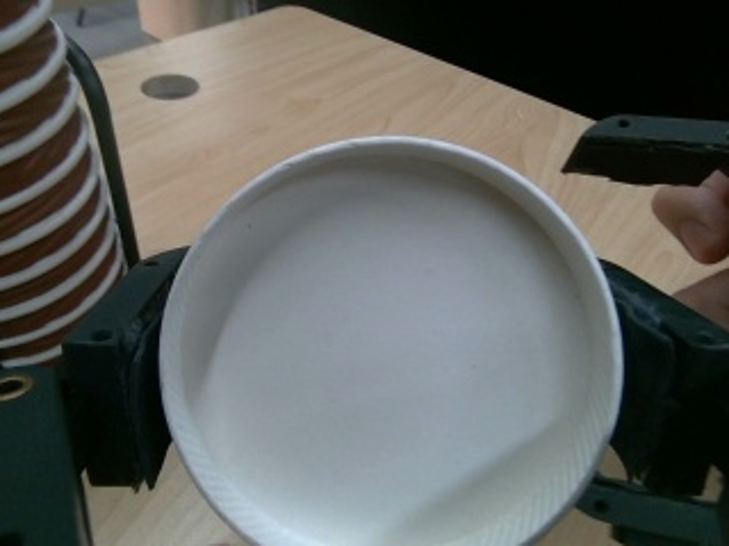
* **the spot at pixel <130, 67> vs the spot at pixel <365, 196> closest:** spot at pixel <365, 196>
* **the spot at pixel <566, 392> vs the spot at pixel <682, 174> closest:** spot at pixel <566, 392>
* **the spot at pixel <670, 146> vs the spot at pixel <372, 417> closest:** spot at pixel <372, 417>
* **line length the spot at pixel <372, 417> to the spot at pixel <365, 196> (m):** 0.036
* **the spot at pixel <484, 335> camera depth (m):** 0.082
